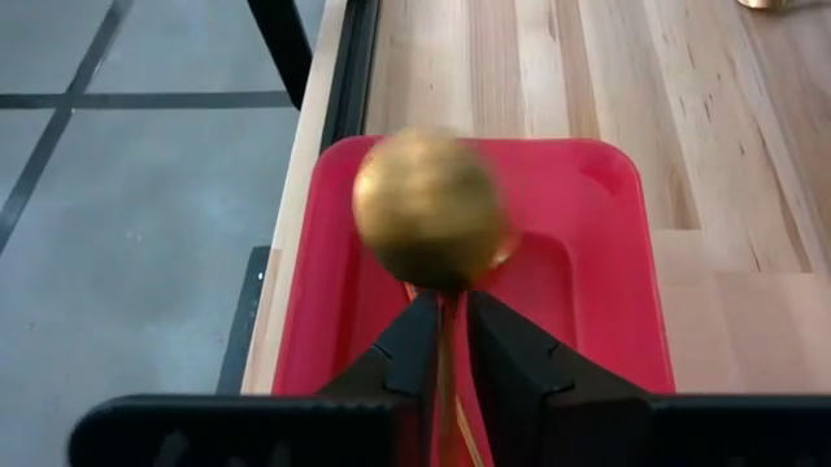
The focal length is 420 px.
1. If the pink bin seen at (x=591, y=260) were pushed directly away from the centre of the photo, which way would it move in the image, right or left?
right
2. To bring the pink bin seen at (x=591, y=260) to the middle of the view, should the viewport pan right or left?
right
